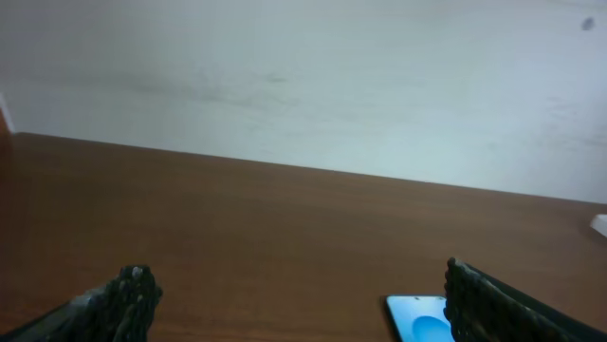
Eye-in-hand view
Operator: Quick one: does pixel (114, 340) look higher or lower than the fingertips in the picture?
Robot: lower
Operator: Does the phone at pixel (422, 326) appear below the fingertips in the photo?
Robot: yes
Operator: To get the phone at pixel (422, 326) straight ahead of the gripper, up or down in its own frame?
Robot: down
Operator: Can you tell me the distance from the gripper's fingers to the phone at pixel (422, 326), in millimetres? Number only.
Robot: 279
